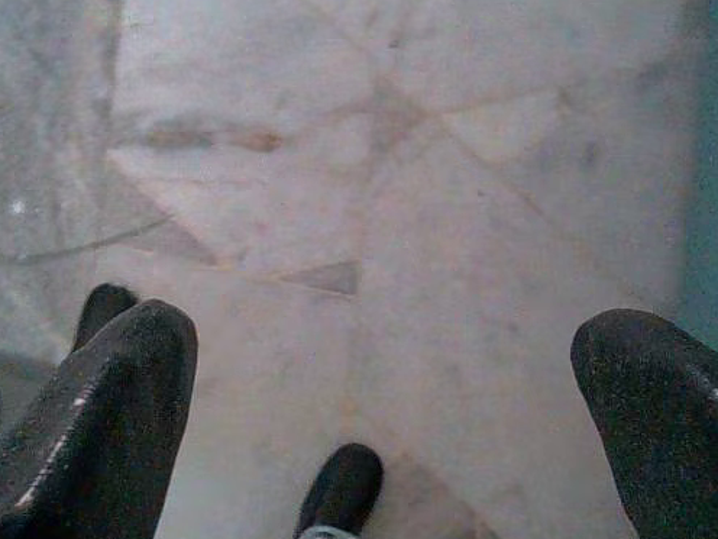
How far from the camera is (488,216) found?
68.9 centimetres

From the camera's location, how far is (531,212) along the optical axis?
2.263ft

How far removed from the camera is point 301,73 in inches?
27.75

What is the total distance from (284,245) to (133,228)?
178 millimetres

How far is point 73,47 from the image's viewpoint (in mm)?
709

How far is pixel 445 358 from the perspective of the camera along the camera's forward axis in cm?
67.3

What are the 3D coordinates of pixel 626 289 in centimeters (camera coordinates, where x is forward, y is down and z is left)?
(68.2, 2.3, -30.2)

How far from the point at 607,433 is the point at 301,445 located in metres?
0.605

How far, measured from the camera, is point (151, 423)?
0.076 m

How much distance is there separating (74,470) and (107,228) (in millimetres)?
685

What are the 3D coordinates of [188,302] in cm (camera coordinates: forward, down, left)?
(67.9, 3.8, 19.6)

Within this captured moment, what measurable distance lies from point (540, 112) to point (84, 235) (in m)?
0.550

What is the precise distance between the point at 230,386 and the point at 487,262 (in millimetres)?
324

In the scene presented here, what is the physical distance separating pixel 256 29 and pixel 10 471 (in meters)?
0.725

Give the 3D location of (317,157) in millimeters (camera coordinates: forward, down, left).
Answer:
(695, -130, 48)

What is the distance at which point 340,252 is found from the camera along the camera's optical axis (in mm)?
684

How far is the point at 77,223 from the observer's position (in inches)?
27.11

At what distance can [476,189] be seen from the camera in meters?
0.692
